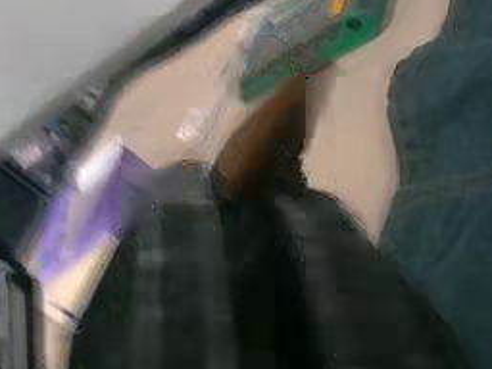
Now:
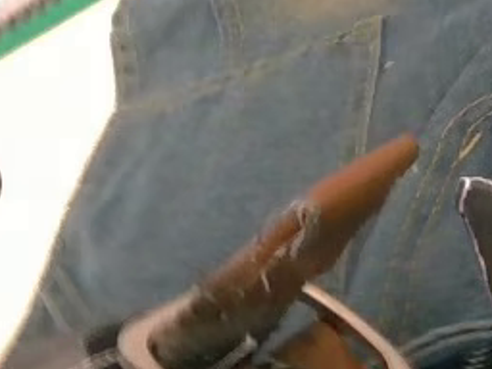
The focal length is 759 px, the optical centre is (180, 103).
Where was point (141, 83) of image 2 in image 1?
[426, 161]
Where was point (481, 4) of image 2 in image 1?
out of view
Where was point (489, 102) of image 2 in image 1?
out of view
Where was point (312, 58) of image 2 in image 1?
out of view
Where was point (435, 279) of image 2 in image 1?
out of view
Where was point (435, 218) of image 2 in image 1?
out of view
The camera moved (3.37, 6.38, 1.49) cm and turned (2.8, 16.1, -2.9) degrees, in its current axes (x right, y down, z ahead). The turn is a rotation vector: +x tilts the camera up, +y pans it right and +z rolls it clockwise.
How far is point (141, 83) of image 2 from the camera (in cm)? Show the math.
In image 1: (426, 161)
Lens distortion: small
Corrected for the turn = (426, 161) rotated by (-2.8, -16.1, 2.9) degrees = (201, 202)
Shift in y = 202 − 83 = 119 px
Pixels from centre = 202 − 103 = 99 px
Depth = (focal length × move down − pixels from centre × move ahead) / shift = (759 × 6.38 − 99 × 1.49) / 119 = (4842.42 − 147.51) / 119 = 4694.91 / 119 = 39.5 cm
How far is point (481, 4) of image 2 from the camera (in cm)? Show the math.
In image 1: out of view, so can't triangulate
Depth ≈ 26.2 cm
